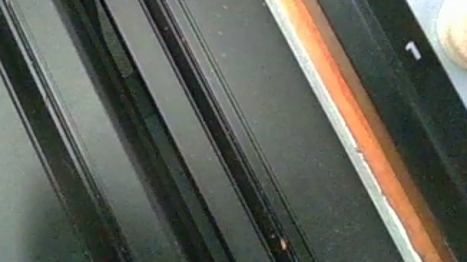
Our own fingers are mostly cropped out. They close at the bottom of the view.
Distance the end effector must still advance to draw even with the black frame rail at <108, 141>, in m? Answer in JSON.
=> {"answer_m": 0.032}
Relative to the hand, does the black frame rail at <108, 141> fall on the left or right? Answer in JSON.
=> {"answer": "left"}
